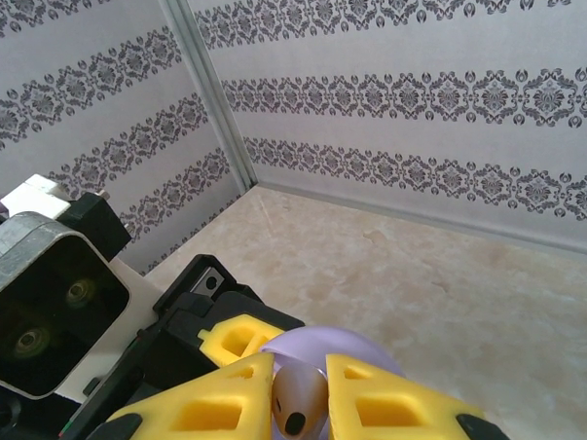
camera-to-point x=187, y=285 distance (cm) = 17.3
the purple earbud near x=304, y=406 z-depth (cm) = 8.6
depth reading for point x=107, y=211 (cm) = 13.2
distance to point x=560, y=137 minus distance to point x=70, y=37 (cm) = -18.1
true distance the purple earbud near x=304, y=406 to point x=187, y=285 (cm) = 10.1
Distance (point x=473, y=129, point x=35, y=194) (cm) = 53.3
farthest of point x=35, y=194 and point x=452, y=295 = point x=452, y=295
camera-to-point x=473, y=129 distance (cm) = 52.9
